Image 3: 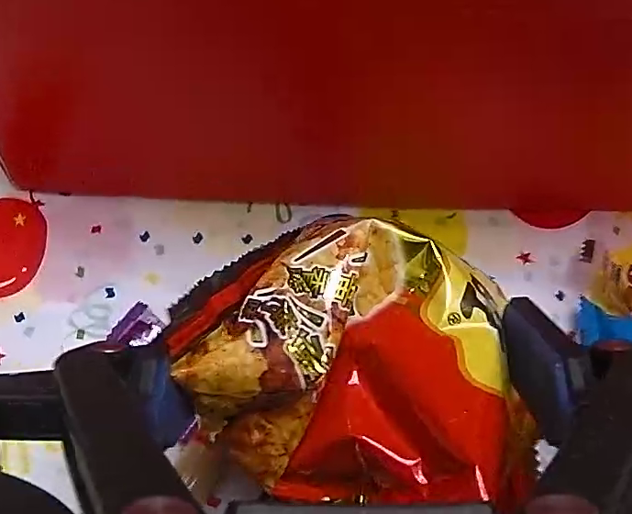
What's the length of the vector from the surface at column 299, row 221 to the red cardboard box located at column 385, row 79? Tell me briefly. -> Approximately 6.9 cm.
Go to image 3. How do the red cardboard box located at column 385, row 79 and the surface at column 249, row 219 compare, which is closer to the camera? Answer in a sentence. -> Pretty sure it's the red cardboard box located at column 385, row 79.
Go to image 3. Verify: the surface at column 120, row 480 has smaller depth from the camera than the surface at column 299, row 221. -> yes
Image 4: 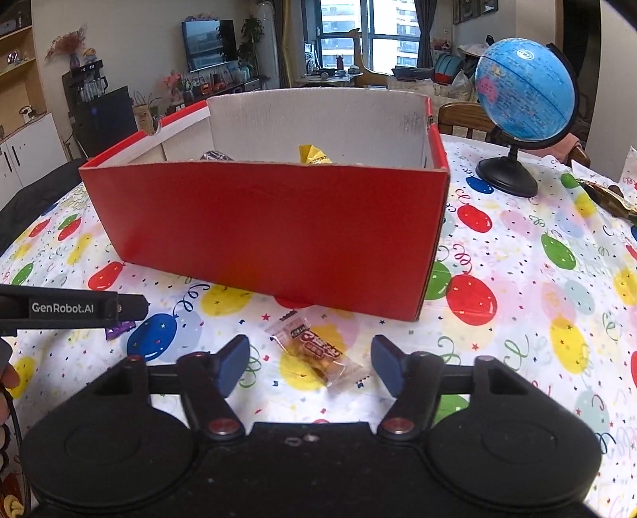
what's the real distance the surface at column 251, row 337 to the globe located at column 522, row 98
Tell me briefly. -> Around 35.0 cm, point to point.
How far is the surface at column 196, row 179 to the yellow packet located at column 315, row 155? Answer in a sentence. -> That's roughly 10.1 cm.
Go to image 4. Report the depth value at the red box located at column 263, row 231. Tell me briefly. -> Roughly 16.4 cm.
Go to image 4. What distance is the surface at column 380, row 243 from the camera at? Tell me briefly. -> Somewhere near 14.6 cm.
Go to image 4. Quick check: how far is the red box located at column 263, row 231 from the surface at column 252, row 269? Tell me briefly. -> Somewhere around 3.9 cm.
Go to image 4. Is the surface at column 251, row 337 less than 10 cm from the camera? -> no
